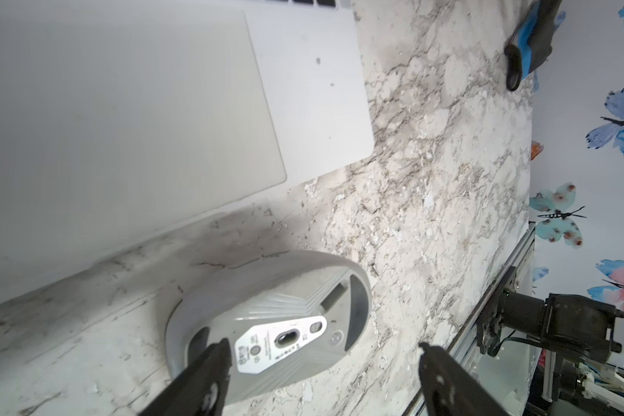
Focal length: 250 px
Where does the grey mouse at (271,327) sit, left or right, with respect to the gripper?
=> Going by the photo, left.
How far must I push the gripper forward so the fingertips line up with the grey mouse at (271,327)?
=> Approx. 0.018 metres.
